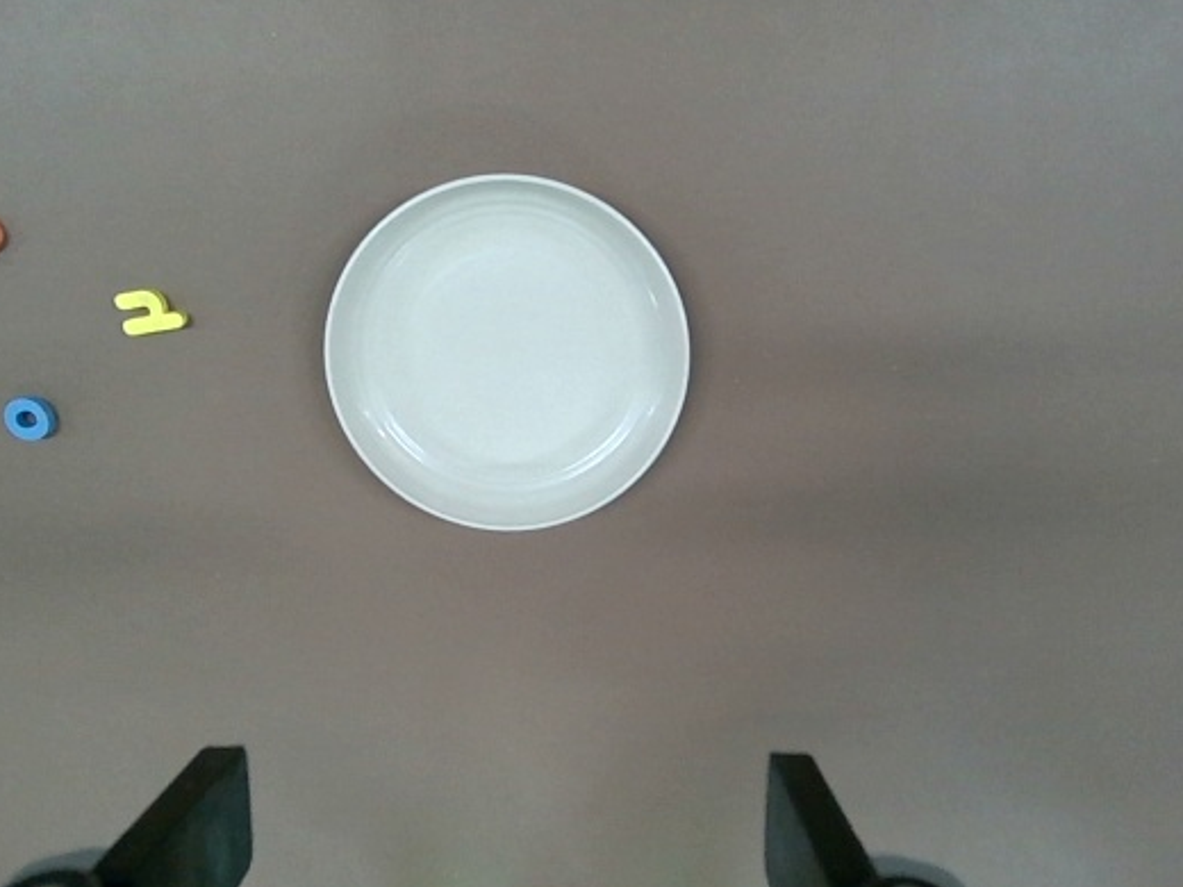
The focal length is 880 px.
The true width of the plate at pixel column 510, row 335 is 7.8 inches.
